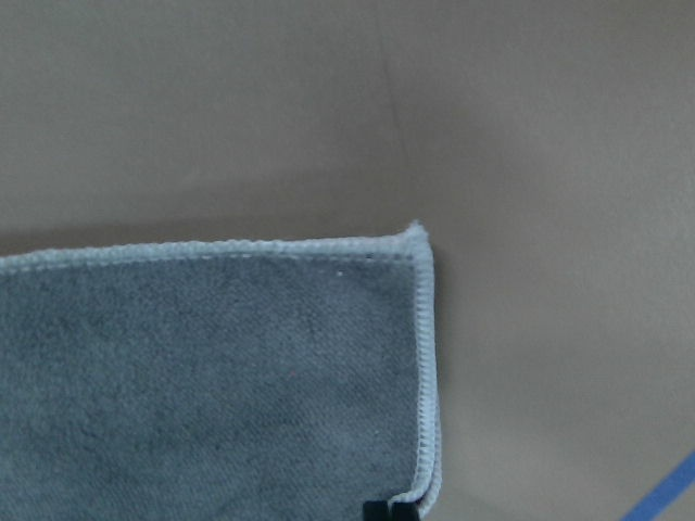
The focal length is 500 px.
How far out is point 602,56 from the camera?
5.68 inches

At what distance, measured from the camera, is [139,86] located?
0.152 metres

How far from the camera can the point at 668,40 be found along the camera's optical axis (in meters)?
0.142

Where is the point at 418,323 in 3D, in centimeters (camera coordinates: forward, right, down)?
(16.7, 2.4, 2.2)

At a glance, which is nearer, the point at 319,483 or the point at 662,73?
the point at 662,73

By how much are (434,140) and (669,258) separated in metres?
0.086

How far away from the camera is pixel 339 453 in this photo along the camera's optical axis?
17.1cm

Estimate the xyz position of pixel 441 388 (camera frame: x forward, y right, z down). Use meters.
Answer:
(0.179, 0.034, 0.046)

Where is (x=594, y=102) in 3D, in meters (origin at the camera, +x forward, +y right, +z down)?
(0.148, 0.073, -0.046)

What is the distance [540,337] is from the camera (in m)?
0.172

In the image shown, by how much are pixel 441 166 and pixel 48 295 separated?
0.133 meters

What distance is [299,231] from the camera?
16.4cm

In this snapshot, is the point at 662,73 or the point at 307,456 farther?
the point at 307,456

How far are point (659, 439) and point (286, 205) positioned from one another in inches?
6.27

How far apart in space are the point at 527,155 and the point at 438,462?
10.8 cm

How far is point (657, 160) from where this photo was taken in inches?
6.01

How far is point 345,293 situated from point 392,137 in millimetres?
52

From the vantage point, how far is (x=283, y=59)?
148 millimetres

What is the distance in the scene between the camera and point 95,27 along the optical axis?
0.482ft

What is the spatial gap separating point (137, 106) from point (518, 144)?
0.384 feet
